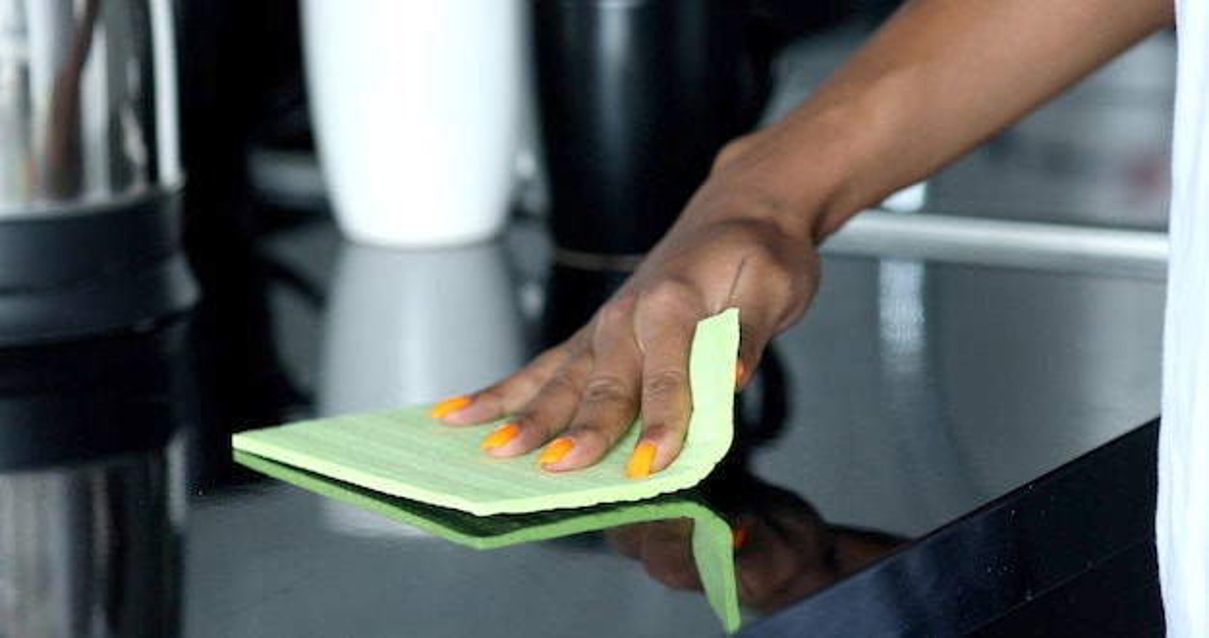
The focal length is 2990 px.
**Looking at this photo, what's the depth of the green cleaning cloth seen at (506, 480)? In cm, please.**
~117.6 centimeters.

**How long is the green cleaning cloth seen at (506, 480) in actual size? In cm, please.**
~20.0 centimeters.

